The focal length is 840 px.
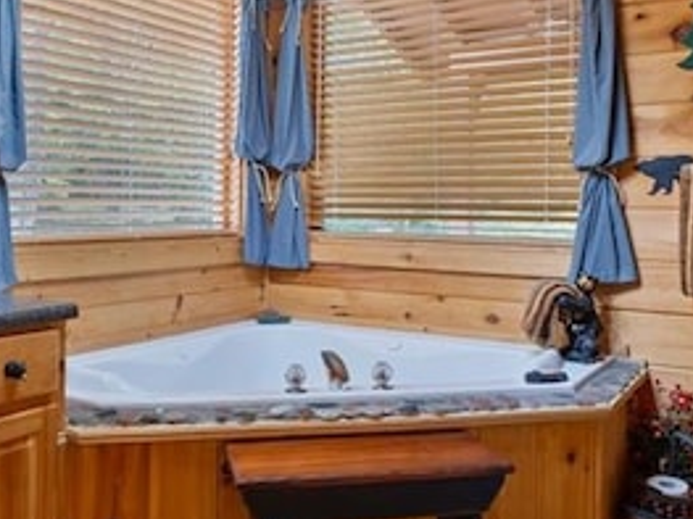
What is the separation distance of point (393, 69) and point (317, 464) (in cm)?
197

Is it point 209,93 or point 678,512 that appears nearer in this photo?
point 678,512

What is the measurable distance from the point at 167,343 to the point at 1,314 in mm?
1207

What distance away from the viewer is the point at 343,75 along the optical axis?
3669 mm

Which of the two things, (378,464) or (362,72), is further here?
(362,72)

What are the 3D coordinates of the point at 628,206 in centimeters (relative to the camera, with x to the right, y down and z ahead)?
(101, -19, 308)

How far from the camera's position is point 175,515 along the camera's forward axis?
225cm

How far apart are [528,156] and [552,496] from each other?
4.39 ft

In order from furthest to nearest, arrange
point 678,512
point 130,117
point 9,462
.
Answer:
1. point 130,117
2. point 678,512
3. point 9,462

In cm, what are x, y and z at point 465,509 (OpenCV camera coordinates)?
(29, 62, 215)

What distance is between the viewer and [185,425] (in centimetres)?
222

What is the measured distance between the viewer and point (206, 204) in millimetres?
3582

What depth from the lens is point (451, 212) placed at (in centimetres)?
346

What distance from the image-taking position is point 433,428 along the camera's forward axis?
239 cm

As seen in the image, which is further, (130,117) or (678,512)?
(130,117)

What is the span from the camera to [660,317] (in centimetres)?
304

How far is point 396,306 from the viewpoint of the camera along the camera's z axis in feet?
11.6

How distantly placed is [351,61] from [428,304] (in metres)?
1.10

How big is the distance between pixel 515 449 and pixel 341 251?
1.40 meters

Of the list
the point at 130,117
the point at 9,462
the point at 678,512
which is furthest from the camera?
the point at 130,117

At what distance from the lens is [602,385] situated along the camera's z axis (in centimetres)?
268

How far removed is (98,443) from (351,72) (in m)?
2.07

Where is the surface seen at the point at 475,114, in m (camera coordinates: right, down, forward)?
(0.52, -0.59, 3.40)
